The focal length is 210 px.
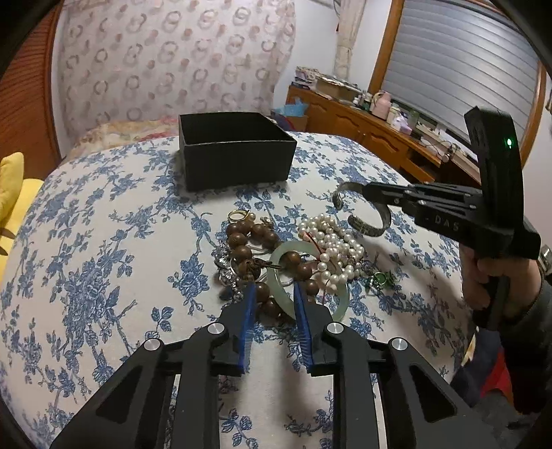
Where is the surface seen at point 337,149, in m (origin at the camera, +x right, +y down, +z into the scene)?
(0.129, -0.181, 0.409)

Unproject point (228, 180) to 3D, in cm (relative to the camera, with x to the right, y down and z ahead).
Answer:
(-5.3, -6.2, 23.1)

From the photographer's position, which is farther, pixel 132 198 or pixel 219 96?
pixel 219 96

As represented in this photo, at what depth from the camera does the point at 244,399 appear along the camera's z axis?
98 millimetres

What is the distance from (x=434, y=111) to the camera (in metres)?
1.12

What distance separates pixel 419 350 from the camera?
135mm

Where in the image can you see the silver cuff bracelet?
(370,229)

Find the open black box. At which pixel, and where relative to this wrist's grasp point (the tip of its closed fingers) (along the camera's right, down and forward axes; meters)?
[236,155], offset (-0.041, -0.118, 0.080)

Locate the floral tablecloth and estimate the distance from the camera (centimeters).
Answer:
(104, 242), 14.9 centimeters

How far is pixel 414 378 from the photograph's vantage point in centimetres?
4.9

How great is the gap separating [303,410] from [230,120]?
35.4cm

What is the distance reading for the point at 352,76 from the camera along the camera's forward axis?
1.62 meters

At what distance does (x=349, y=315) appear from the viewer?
153 millimetres

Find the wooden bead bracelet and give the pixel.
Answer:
[257,249]

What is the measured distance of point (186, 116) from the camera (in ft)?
0.83

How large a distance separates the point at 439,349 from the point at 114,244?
319 mm

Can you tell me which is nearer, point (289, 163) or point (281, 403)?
point (281, 403)

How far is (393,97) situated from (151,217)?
2.10 metres

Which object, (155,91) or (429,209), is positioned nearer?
(429,209)

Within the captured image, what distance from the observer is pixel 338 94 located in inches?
57.03

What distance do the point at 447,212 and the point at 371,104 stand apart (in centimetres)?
188.8
